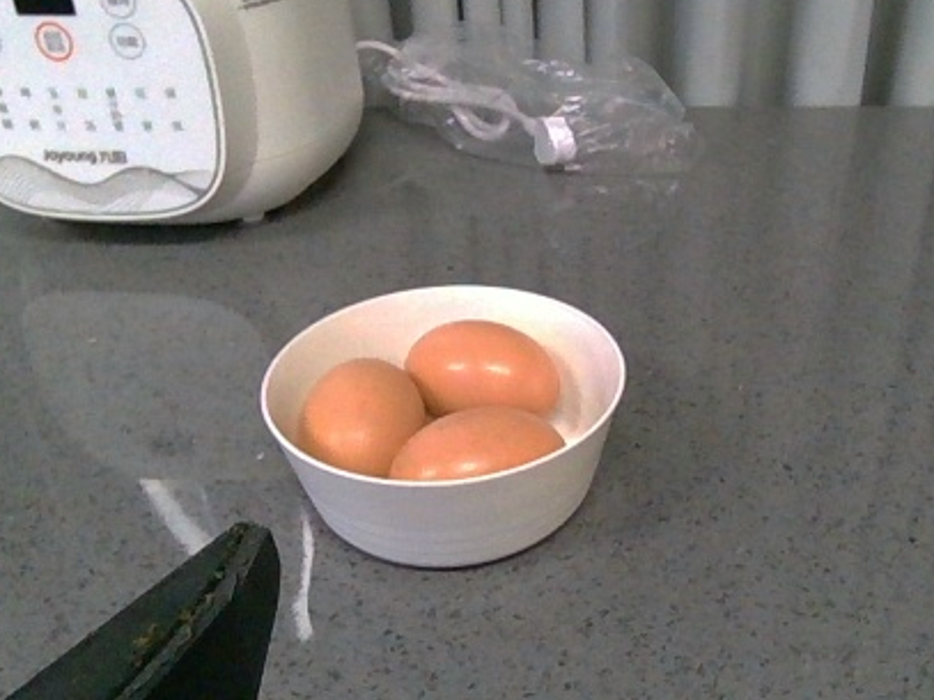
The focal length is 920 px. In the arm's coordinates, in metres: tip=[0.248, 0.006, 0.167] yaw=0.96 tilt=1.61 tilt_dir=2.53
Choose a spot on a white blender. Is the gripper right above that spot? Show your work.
White blender: at (134, 12)
Going straight down, the gripper lands: below the image
Offset right in the image ≈ -0.208 m
Offset up in the image ≈ 0.368 m
Image right, in the arm's axes = (cos(yaw), sin(yaw)) = (cos(0.96), sin(0.96)) = (0.574, 0.819)
Image up, in the arm's axes = (-sin(yaw), cos(yaw)) = (-0.819, 0.574)
Move = offset right · image right + offset up · image up = -0.208 · (0.574, 0.819) + 0.368 · (-0.819, 0.574) = (-0.421, 0.041) m
Target = tip + move = (0.248, 0.006) + (-0.421, 0.041) = (-0.173, 0.047) m
Distance to move = √((-0.421)² + 0.041²) = 0.423 m
Lined up (within 0.02 m)? 0.423 ≥ 0.02, so no
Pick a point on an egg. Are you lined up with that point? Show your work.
Egg: at (492, 437)
Going straight down, the gripper lands: below the image
Offset right in the image ≈ -0.030 m
Offset up in the image ≈ 0.151 m
Image right, in the arm's axes = (cos(yaw), sin(yaw)) = (cos(0.96), sin(0.96)) = (0.574, 0.819)
Image up, in the arm's axes = (-sin(yaw), cos(yaw)) = (-0.819, 0.574)
Move = offset right · image right + offset up · image up = -0.030 · (0.574, 0.819) + 0.151 · (-0.819, 0.574) = (-0.141, 0.062) m
Target = tip + move = (0.248, 0.006) + (-0.141, 0.062) = (0.107, 0.068) m
Distance to move = √((-0.141)² + 0.062²) = 0.154 m
Lined up (within 0.02 m)? 0.154 ≥ 0.02, so no
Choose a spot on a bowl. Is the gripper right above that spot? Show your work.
Bowl: at (467, 522)
Going straight down, the gripper lands: below the image
Offset right in the image ≈ -0.037 m
Offset up in the image ≈ 0.131 m
Image right, in the arm's axes = (cos(yaw), sin(yaw)) = (cos(0.96), sin(0.96)) = (0.574, 0.819)
Image up, in the arm's axes = (-sin(yaw), cos(yaw)) = (-0.819, 0.574)
Move = offset right · image right + offset up · image up = -0.037 · (0.574, 0.819) + 0.131 · (-0.819, 0.574) = (-0.129, 0.045) m
Target = tip + move = (0.248, 0.006) + (-0.129, 0.045) = (0.119, 0.051) m
Distance to move = √((-0.129)² + 0.045²) = 0.137 m
Lined up (within 0.02 m)? 0.137 ≥ 0.02, so no
